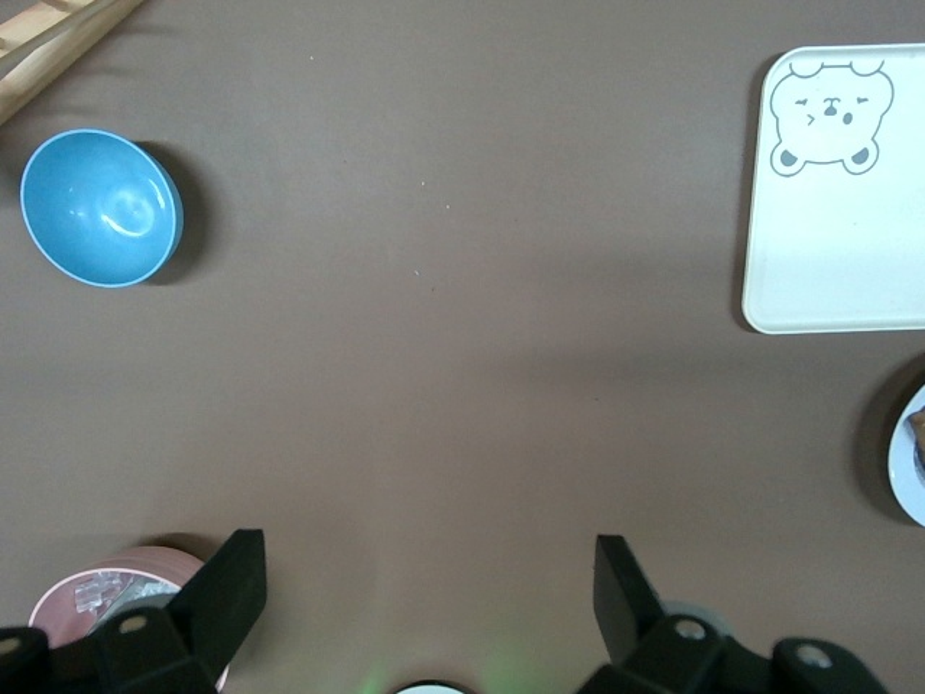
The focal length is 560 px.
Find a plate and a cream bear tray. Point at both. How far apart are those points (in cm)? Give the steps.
Plate: pixel (904, 440), depth ~ 57.9 cm
Cream bear tray: pixel (836, 234), depth ~ 55.2 cm
Difference in the image plane ~ 22.6 cm
Depth difference = 57.9 - 55.2 = 2.7 cm
Distance = sqrt(difference in the image plane**2 + depth difference**2) = sqrt(22.6**2 + 2.7**2) = 22.8 cm
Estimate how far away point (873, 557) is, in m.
0.648
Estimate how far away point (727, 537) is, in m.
0.638
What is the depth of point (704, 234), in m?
0.553
